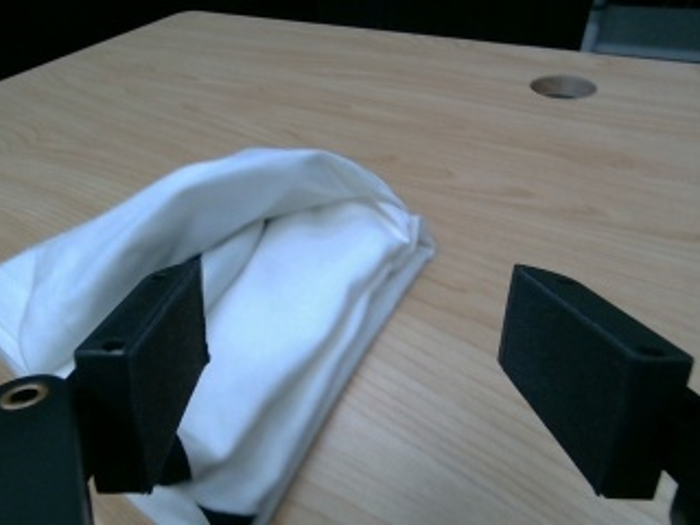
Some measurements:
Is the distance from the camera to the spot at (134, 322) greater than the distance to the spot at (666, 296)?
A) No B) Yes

A

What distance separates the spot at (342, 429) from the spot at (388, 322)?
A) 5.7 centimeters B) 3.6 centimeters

A

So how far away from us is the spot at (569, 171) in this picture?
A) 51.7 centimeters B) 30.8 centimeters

B

